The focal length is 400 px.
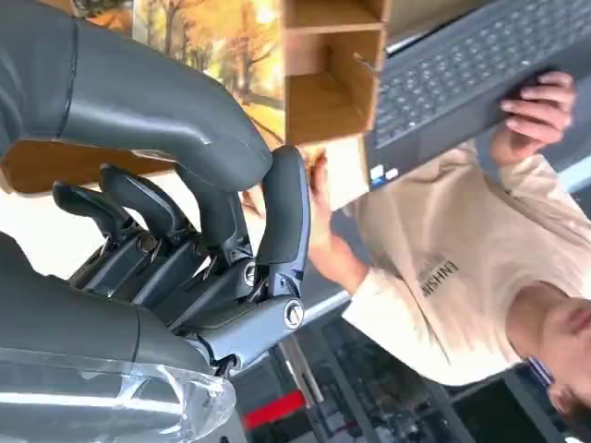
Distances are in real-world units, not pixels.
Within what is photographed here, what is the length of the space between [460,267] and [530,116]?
1.009ft

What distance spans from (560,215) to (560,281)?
0.134 metres

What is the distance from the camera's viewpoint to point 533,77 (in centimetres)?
55.6

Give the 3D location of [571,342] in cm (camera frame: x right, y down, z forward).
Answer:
(39.0, 17.3, 59.7)

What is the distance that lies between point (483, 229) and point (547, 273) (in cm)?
12.6

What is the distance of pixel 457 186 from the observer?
2.802 feet

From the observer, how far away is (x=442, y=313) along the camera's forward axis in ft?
2.489

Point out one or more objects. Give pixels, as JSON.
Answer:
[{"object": "card", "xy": [225, 51]}]

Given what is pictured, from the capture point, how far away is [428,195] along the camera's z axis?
853 mm

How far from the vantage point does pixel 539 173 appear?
0.795 meters

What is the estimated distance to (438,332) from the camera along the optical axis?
74.8 cm

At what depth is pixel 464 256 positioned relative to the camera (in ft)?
2.567

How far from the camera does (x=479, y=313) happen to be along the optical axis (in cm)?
73.3

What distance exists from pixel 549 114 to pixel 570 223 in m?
0.303

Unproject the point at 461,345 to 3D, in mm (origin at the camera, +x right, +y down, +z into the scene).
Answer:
(291, 220, 728)
